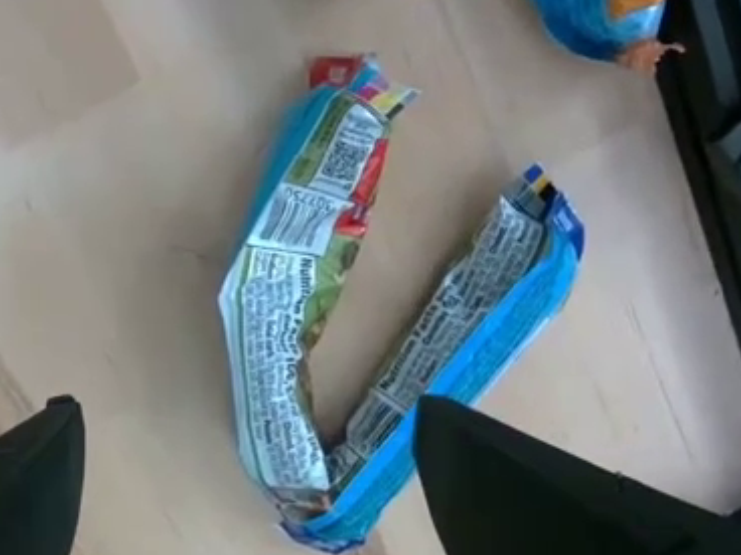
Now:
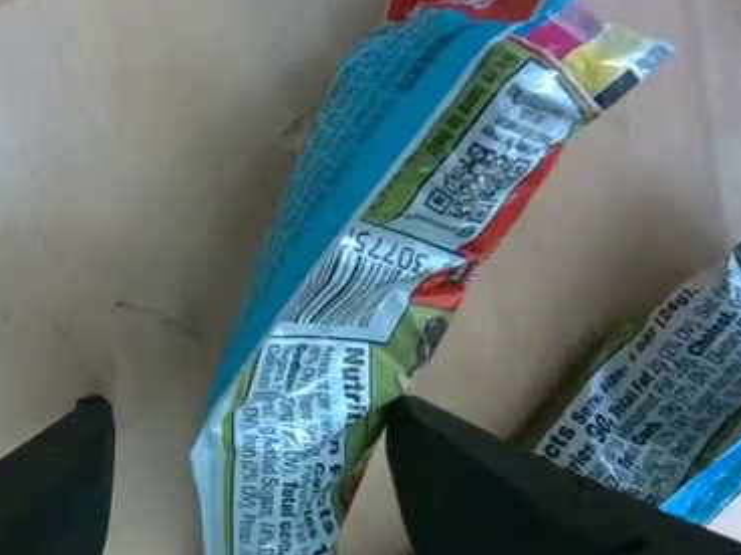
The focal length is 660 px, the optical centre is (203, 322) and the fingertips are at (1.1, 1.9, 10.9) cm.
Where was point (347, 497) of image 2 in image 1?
[309, 342]
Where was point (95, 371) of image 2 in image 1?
[165, 283]
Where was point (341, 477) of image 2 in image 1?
[302, 328]
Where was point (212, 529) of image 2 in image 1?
[232, 344]
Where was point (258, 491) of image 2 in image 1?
[255, 326]
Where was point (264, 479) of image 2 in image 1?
[257, 319]
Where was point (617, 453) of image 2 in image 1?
[461, 315]
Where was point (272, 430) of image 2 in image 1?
[261, 296]
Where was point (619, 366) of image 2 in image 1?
[461, 268]
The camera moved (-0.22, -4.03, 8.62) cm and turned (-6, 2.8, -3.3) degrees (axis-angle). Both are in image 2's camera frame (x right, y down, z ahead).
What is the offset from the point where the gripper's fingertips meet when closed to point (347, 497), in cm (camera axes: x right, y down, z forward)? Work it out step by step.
In image 1: (309, 342)
Lens distortion: small
With the camera's turn undone = (309, 342) rotated by (6, -2.8, 3.3) degrees = (277, 278)
Shift in y = 278 - 497 = -219 px
Pixels from centre = 278 - 322 = -44 px
Depth = (focal length · move down - pixels from centre · move ahead) / shift = (660 · (-4.03) - (-44) · 8.62) / (-219) = (-2659.8 - (-379.28)) / (-219) = -2280.52 / (-219) = 10.4 cm
Right of the camera = (x - centre x) · depth / focal length = (347 - 203) · 10.4 / 660 = 2.3 cm
Down from the camera = (y - centre y) · depth / focal length = (497 - 322) · 10.4 / 660 = 2.8 cm
Offset = (right, down, depth) - fingertips = (2.3, 2.8, 10.4) - (1.1, 1.9, 10.9) = (1.2, 0.9, -0.5) cm
Between the fingers? yes
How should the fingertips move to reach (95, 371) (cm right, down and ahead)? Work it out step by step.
In image 1: (165, 283)
Lens distortion: small
With the camera's turn undone = (165, 283) rotated by (6, -2.8, 3.3) degrees = (136, 210)
Shift in y = 210 - 371 = -161 px
Pixels from centre = 210 - 322 = -112 px
Depth = (focal length · move down - pixels from centre · move ahead) / shift = (660 · (-4.03) - (-112) · 8.62) / (-161) = (-2659.8 - (-965.44)) / (-161) = -1694.36 / (-161) = 10.5 cm
Right of the camera = (x - centre x) · depth / focal length = (95 - 203) · 10.5 / 660 = -1.7 cm
Down from the camera = (y - centre y) · depth / focal length = (371 - 322) · 10.5 / 660 = 0.8 cm
Offset = (right, down, depth) - fingertips = (-1.7, 0.8, 10.5) - (1.1, 1.9, 10.9) = (-2.8, -1.1, -0.4) cm
Between the fingers? maybe
